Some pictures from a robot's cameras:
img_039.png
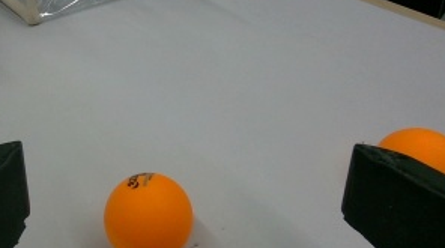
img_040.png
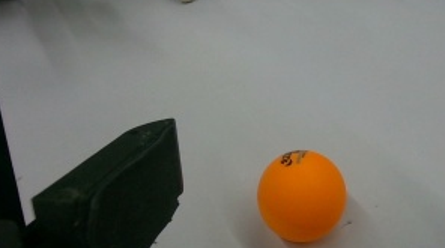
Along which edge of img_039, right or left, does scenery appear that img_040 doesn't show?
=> right
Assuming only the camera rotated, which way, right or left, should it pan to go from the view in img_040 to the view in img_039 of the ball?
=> right
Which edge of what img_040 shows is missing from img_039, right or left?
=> left
